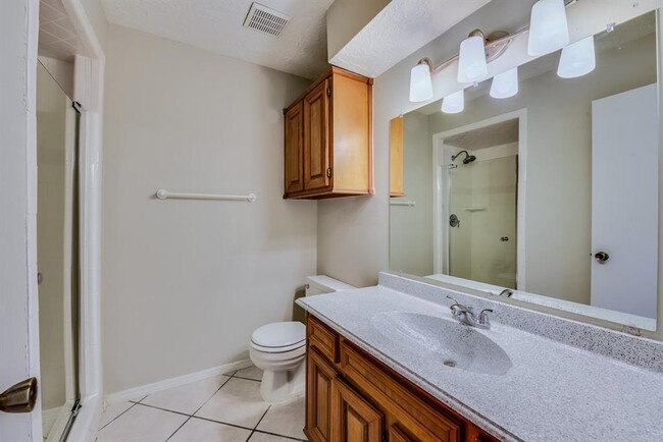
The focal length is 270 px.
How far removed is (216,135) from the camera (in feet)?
6.81

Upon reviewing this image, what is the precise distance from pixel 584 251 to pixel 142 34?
2.70m

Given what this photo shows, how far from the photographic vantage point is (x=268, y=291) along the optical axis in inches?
90.6

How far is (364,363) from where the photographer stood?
97 cm

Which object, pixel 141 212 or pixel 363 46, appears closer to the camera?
pixel 363 46

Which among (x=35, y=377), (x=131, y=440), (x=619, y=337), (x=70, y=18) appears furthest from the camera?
(x=131, y=440)

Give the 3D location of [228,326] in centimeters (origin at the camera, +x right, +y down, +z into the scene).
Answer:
(-80, 83, 214)

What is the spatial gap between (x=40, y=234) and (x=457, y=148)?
6.32ft

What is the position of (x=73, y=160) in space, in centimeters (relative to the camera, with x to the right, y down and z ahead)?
(-141, -33, 150)

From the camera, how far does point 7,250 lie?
521 mm

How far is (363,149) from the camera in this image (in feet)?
5.85

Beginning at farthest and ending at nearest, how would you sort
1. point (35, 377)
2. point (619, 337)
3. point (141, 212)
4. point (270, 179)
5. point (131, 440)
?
point (270, 179)
point (141, 212)
point (131, 440)
point (619, 337)
point (35, 377)

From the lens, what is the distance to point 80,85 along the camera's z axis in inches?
59.5

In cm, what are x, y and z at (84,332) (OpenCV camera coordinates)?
(-136, 61, 151)

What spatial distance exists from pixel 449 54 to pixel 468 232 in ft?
2.92

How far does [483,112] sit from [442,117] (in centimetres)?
22

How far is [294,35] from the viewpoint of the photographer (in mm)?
1857

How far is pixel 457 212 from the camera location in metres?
1.38

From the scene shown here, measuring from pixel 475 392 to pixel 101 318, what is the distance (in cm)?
206

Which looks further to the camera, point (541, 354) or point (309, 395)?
point (309, 395)

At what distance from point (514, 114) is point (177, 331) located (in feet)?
7.84

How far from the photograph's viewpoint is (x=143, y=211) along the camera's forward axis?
1.85m

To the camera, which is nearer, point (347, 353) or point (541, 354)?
point (541, 354)
